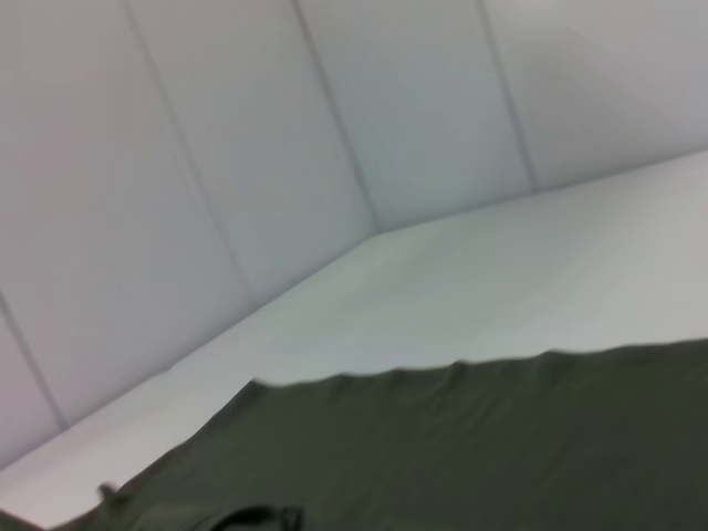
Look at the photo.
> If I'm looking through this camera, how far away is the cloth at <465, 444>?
0.468 metres
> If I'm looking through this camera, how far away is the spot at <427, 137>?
1.297 metres
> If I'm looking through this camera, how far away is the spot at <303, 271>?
1.319 metres
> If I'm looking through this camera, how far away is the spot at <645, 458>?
0.372 metres
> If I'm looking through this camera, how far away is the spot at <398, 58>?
1.270 metres
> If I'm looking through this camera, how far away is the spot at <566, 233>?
0.885 metres
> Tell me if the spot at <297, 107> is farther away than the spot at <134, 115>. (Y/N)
Y
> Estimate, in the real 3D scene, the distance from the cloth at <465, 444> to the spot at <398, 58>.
0.956 metres
